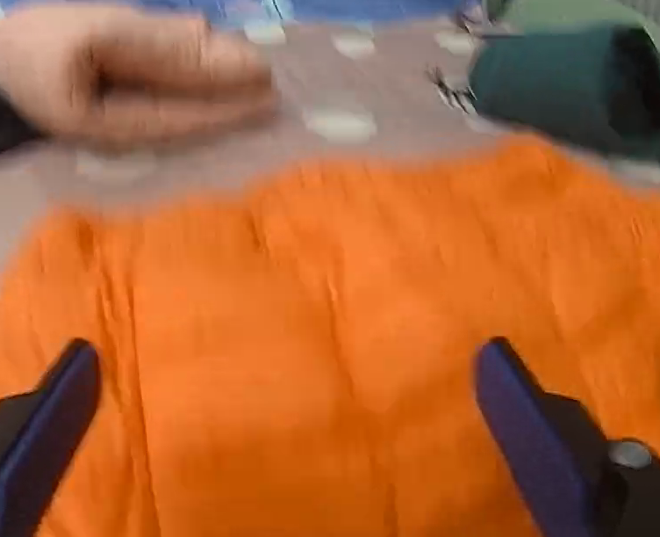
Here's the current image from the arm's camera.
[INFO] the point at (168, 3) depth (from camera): 95.8 cm.
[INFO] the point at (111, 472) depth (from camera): 19.3 cm.
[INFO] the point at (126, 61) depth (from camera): 37.2 cm.
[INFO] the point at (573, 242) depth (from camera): 31.2 cm.
